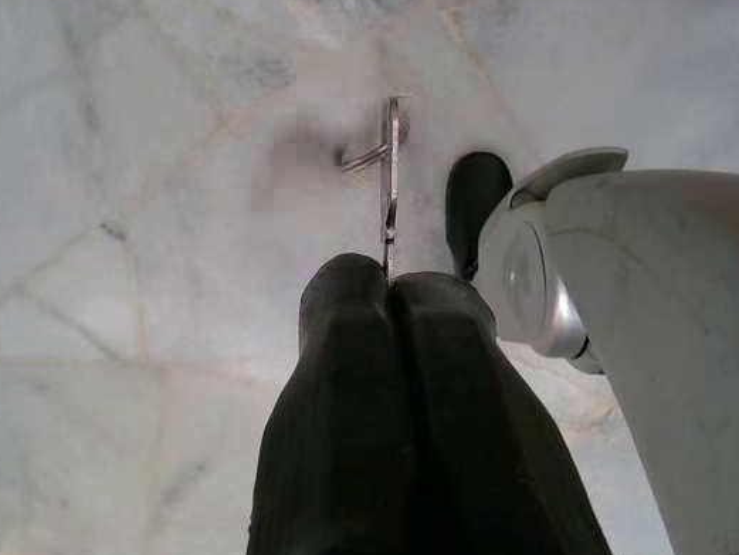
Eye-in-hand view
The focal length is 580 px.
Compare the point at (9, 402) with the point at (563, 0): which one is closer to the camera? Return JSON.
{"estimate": "point at (563, 0)"}
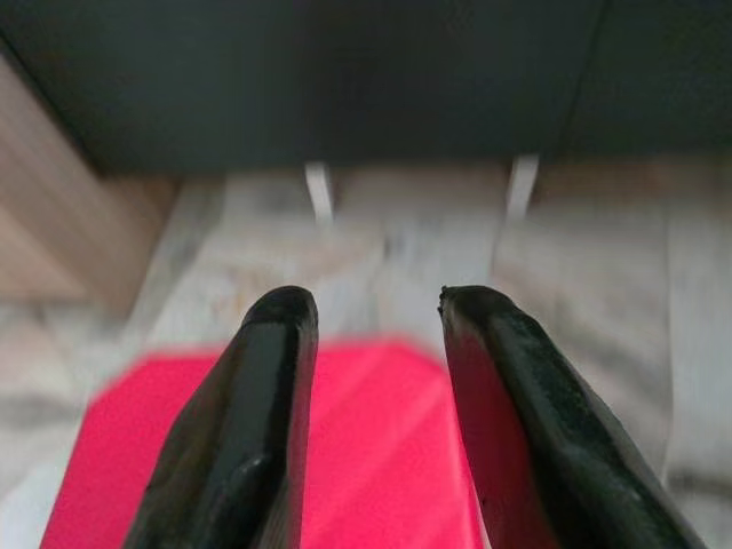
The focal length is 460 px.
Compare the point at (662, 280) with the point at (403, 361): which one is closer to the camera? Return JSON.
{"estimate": "point at (403, 361)"}
